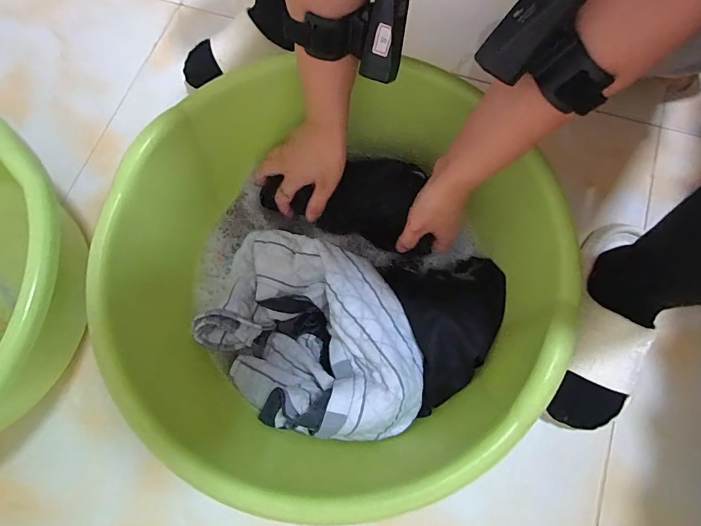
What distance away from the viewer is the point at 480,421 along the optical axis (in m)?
0.343

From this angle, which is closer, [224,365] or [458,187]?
[458,187]

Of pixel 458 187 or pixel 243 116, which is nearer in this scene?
pixel 458 187

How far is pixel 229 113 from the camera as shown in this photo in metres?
0.441

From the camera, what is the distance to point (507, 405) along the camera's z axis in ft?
1.090

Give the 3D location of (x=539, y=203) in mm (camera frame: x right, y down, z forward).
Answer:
(192, -61, 394)

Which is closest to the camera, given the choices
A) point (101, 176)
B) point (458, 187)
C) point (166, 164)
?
point (458, 187)

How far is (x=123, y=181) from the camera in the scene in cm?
39.2

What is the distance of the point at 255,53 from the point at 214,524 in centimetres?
57.9

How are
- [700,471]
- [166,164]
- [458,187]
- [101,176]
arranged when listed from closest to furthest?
[458,187], [166,164], [700,471], [101,176]

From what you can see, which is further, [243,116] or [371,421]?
[243,116]

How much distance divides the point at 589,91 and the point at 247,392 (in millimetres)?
438

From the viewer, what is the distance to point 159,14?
0.657 meters

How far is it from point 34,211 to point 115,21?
1.524ft

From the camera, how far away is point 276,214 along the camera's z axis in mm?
517

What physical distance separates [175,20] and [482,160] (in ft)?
1.991

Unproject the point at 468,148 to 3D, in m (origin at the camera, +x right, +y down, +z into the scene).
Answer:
(0.107, -0.104, 0.351)

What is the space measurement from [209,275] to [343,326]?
201 millimetres

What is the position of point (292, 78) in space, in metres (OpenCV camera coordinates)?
(-0.069, -0.217, 0.457)

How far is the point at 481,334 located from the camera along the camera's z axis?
41.6 cm

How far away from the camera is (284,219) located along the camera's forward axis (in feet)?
1.699

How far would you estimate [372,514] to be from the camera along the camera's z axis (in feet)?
1.011

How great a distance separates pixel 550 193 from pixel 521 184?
0.130 ft
